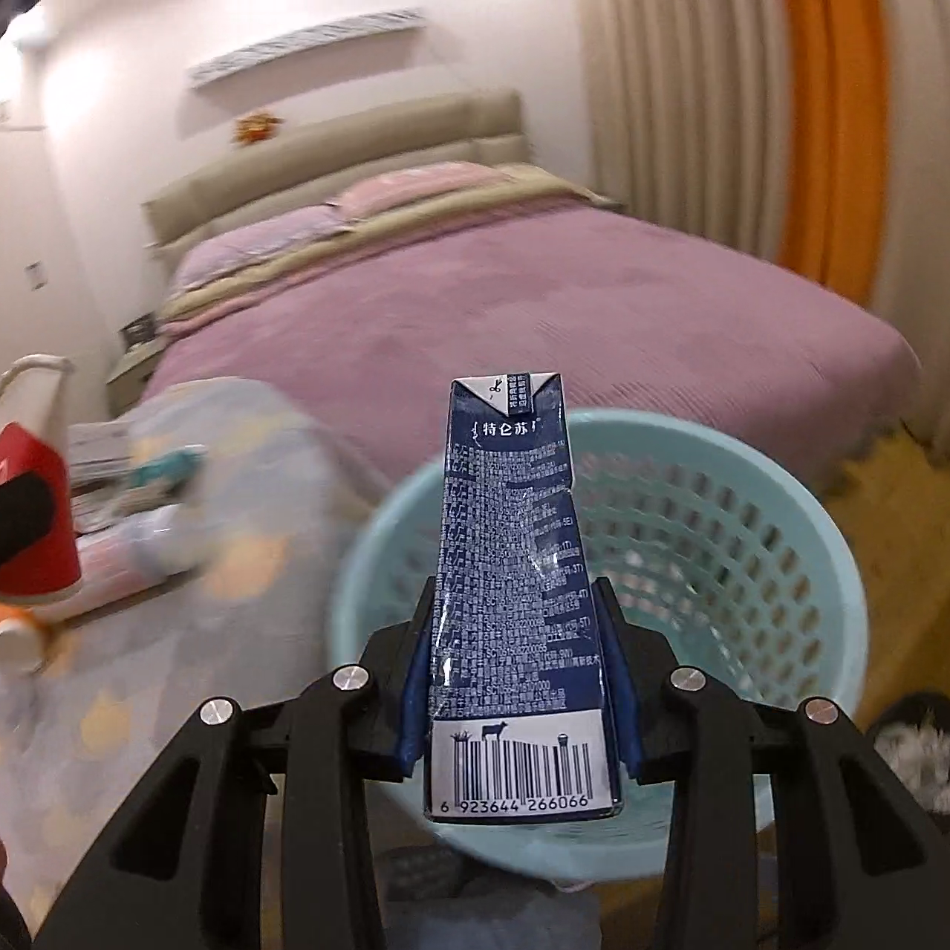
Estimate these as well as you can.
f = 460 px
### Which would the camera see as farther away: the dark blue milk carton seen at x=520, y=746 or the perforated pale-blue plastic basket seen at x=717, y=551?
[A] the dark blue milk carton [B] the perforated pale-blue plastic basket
B

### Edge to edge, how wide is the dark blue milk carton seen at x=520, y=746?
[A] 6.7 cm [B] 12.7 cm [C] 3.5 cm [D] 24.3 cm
C

